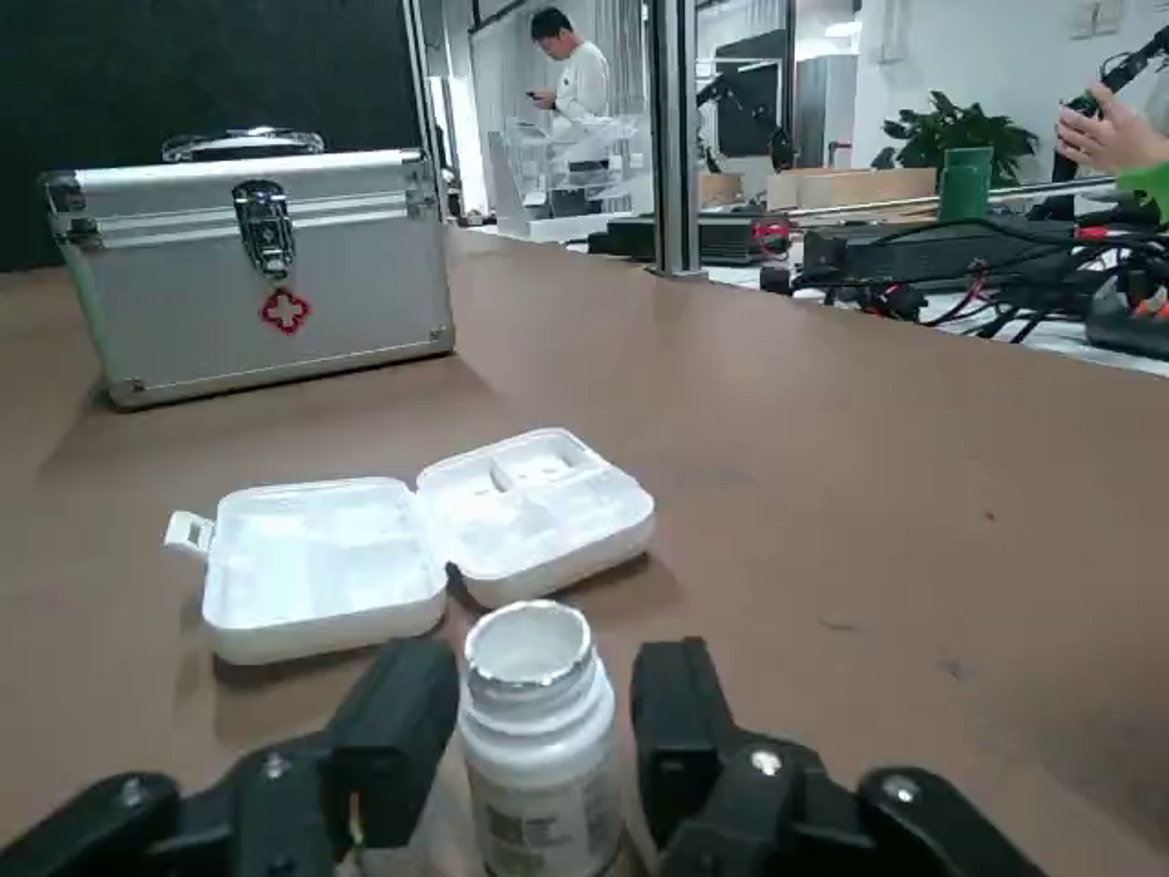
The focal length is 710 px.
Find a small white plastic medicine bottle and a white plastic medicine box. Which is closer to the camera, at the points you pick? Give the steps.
Small white plastic medicine bottle: at (530, 775), depth ~ 13.5 cm
White plastic medicine box: at (419, 538), depth ~ 27.0 cm
Comparison: 13.5 < 27.0
Closer: small white plastic medicine bottle
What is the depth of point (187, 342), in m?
0.490
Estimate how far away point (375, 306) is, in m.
0.536
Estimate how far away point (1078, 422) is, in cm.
36.1
